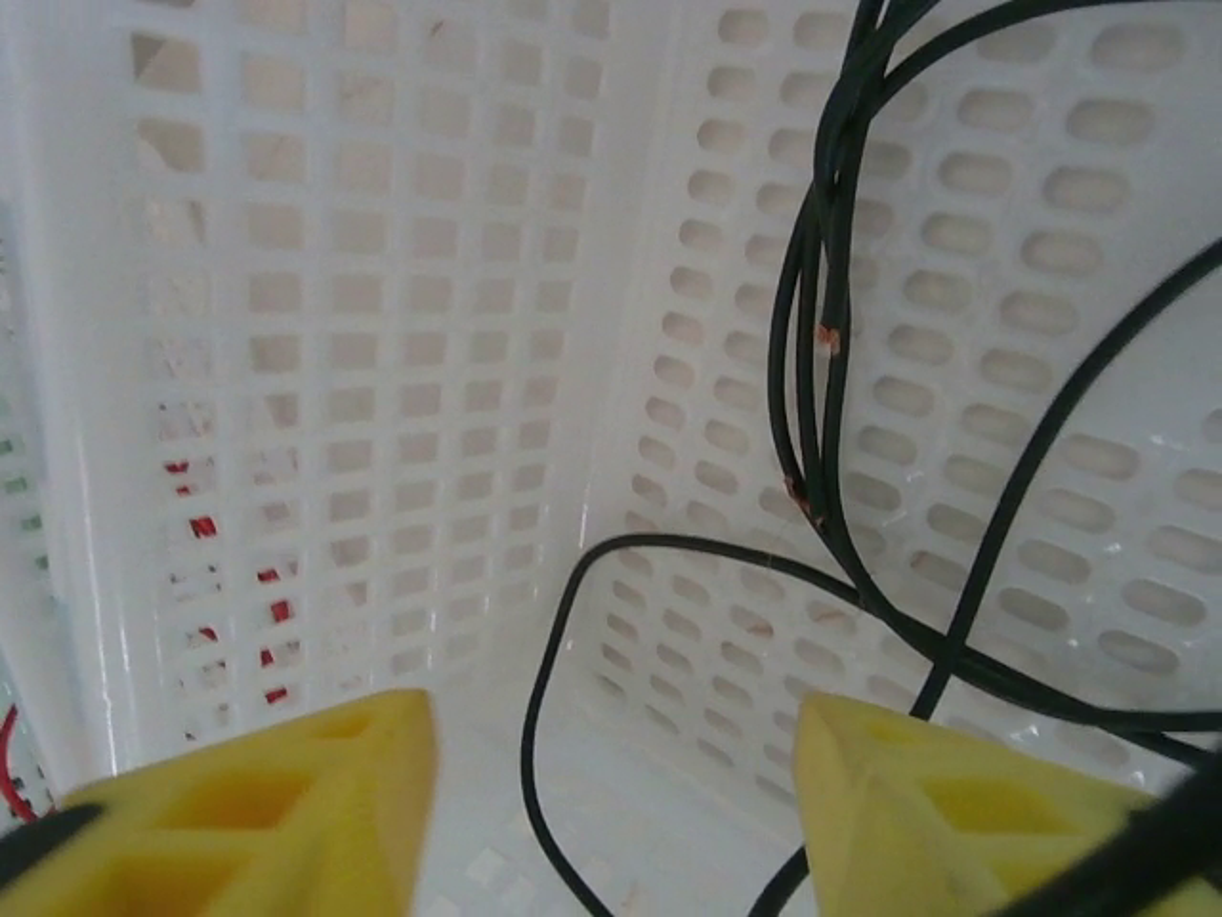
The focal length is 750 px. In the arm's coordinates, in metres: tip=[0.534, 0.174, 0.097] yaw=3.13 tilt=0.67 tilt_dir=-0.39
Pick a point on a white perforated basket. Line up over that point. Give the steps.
White perforated basket: pixel (396, 297)
Going straight down, the gripper lands at: (823, 566)
Offset right in the picture ≈ -0.070 m
Offset up in the picture ≈ 0.051 m
Picture right, in the arm's axes = (cos(yaw), sin(yaw)) = (cos(3.13), sin(3.13)) = (-1.000, 0.012)
Picture up, in the arm's axes = (-sin(yaw), cos(yaw)) = (-0.012, -1.000)
Move = offset right × picture right + offset up × picture up = -0.070 × (-1.000, 0.012) + 0.051 × (-0.012, -1.000) = (0.069, -0.052) m
Target = tip + move = (0.534, 0.174) + (0.069, -0.052) = (0.603, 0.122) m
Length of the move = √(0.069² + (-0.052)²) = 0.086 m
Lined up to begin with (within 0.02 m)? 0.086 ≥ 0.02, so no
